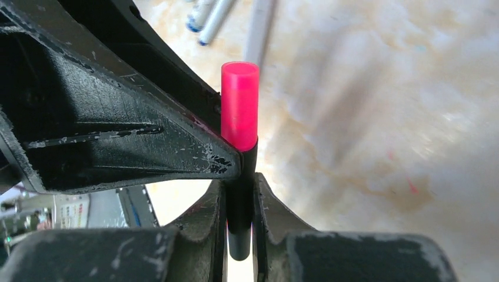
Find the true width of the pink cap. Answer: About 1.4 centimeters, judging by the image.
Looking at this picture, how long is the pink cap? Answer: Maybe 3.6 centimeters.
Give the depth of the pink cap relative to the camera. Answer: 9.5 centimeters, roughly.
